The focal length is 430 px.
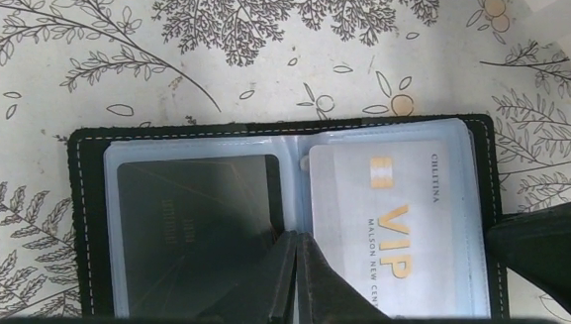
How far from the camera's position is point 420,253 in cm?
15.3

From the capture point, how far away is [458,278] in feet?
0.509

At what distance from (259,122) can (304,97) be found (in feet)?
0.064

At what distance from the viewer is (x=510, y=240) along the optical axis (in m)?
0.148

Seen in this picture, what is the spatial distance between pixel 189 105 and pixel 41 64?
4.9 centimetres

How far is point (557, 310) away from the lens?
0.572 ft

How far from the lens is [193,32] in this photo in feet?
0.508

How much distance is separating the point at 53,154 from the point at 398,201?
119 mm

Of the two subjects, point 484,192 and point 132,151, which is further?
point 484,192

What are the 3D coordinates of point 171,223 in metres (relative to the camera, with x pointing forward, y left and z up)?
(0.140, 0.037, -0.020)

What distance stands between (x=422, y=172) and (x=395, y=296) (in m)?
0.046

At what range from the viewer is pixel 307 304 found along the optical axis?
8.3 centimetres

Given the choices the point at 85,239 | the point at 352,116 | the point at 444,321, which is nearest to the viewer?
the point at 444,321

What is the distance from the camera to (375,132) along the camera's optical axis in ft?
0.501

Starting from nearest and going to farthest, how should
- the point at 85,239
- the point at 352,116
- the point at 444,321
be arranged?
the point at 444,321 → the point at 85,239 → the point at 352,116

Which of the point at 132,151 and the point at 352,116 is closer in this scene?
the point at 132,151

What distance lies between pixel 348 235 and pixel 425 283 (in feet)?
0.115

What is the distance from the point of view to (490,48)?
0.176m

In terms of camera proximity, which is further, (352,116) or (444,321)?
(352,116)

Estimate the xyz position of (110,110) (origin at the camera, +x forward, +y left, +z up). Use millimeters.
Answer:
(148, 59, 17)

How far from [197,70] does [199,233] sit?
0.188ft

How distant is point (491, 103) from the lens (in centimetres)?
17.4

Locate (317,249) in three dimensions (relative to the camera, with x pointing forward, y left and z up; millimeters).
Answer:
(123, -9, -26)
